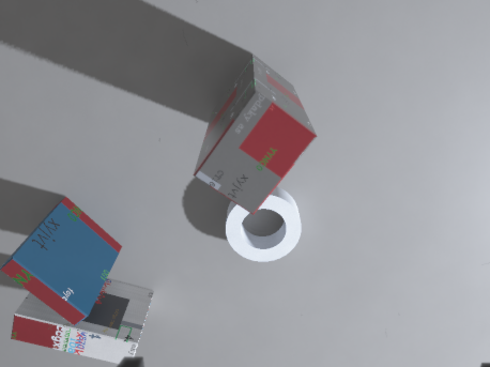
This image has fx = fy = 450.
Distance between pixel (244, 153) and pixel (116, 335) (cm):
18.1 centimeters
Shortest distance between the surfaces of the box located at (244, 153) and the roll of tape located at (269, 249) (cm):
3.2 centimeters
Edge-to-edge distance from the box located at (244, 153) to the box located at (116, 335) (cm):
14.5 centimeters
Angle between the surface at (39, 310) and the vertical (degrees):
0 degrees
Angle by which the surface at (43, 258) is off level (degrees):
90 degrees
